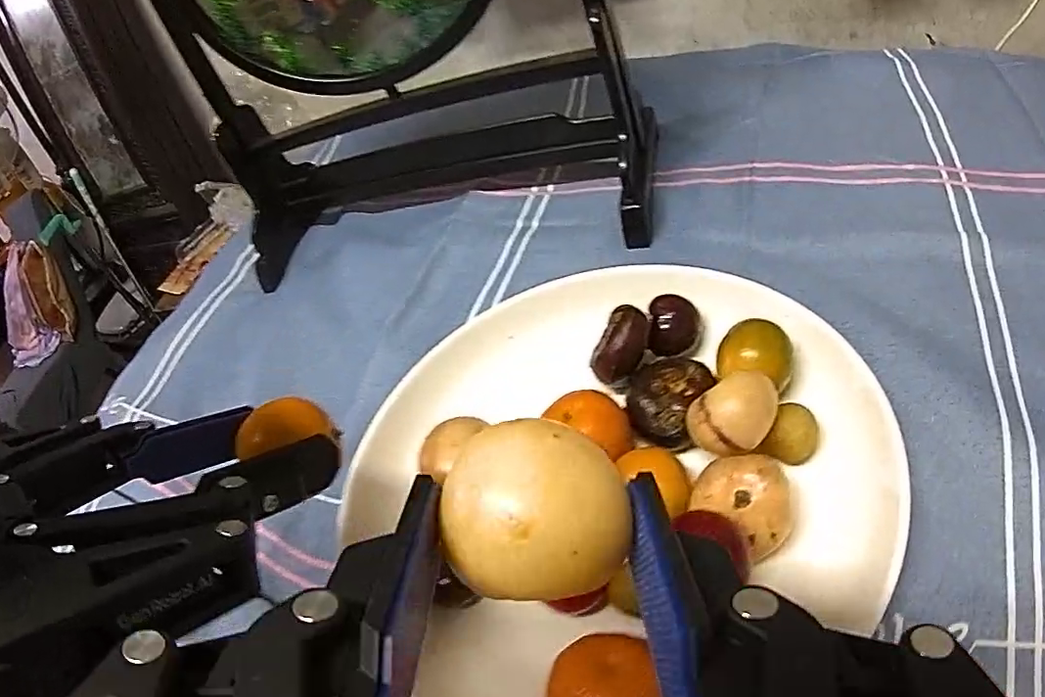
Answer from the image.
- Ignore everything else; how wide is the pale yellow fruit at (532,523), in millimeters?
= 36
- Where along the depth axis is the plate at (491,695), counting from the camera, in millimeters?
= 216
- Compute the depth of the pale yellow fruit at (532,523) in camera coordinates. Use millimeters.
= 103
